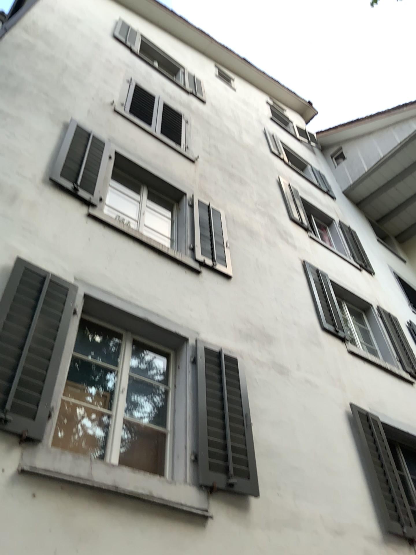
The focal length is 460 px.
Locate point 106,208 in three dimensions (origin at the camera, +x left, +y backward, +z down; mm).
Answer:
(1089, -4914, -722)

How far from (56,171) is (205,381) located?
2594 millimetres

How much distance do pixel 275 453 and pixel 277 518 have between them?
584 millimetres

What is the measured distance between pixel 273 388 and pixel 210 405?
975mm

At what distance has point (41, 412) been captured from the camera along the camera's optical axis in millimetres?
3002

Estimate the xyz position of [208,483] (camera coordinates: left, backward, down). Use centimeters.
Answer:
(1, -351, 157)

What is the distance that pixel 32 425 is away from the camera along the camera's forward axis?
9.62 ft

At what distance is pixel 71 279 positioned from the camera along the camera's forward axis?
3.94 metres

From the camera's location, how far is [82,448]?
3.42 m

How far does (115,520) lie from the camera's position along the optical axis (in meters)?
2.92

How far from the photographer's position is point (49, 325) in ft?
11.3

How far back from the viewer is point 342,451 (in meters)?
4.86

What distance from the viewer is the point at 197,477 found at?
3.51 m

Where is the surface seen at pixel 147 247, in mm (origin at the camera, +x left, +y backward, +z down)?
(663, -4996, -313)

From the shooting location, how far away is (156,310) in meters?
4.39

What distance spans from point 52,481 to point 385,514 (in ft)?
11.2

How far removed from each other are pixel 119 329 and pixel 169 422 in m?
0.95

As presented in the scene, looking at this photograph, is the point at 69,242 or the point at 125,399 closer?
the point at 125,399

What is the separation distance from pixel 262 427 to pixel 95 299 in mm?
1922
